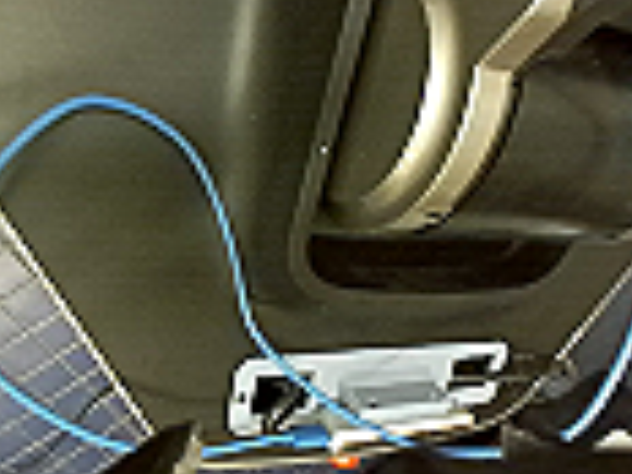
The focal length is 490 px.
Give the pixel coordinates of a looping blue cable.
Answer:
[220,215]

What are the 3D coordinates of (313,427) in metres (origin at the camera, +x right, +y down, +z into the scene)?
(-0.002, 0.118, 0.300)

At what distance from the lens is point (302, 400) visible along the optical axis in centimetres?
29.9

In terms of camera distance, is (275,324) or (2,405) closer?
(275,324)

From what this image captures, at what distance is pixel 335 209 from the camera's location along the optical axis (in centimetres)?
23.3

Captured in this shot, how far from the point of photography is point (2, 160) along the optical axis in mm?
165

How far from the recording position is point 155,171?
0.719ft

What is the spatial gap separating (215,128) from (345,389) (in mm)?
184

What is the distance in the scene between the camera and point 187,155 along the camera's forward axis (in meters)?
0.23

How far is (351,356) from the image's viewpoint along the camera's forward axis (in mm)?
313

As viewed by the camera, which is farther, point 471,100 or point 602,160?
point 602,160

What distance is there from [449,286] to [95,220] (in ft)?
0.69

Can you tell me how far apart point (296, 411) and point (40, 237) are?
18.2 cm

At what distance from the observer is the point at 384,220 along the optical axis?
21.2 cm

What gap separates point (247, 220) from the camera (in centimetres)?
24.9

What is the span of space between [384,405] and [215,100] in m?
0.21

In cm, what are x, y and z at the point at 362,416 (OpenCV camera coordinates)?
(2.7, 10.9, 29.7)
